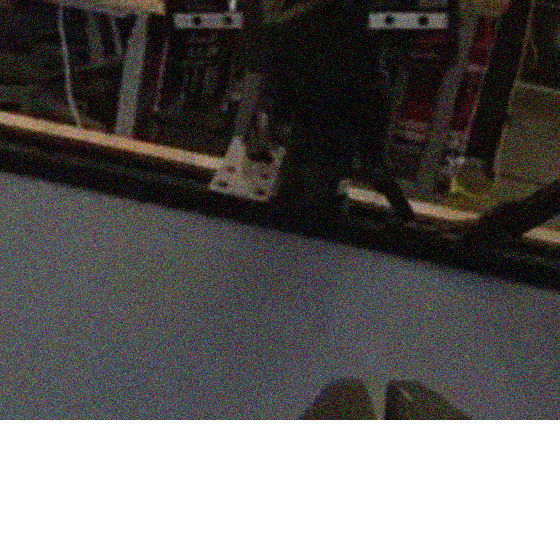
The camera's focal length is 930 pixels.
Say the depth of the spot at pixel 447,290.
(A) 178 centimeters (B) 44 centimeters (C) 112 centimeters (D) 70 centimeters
(D) 70 centimeters
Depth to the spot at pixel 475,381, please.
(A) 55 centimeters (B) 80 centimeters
(A) 55 centimeters
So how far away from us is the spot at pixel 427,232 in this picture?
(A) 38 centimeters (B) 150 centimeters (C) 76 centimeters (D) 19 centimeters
(C) 76 centimeters
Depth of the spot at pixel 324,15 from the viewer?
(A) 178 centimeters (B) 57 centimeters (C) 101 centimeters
(B) 57 centimeters
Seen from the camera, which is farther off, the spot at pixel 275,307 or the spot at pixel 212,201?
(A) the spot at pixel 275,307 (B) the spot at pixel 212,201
(B) the spot at pixel 212,201
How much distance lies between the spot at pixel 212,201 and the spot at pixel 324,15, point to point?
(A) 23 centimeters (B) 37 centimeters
(A) 23 centimeters
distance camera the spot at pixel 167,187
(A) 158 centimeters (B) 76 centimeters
(B) 76 centimeters
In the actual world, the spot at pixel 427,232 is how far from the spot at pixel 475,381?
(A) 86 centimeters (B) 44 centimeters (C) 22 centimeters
(C) 22 centimeters
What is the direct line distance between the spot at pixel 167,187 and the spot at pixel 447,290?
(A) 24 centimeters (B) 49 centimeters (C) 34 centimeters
(A) 24 centimeters
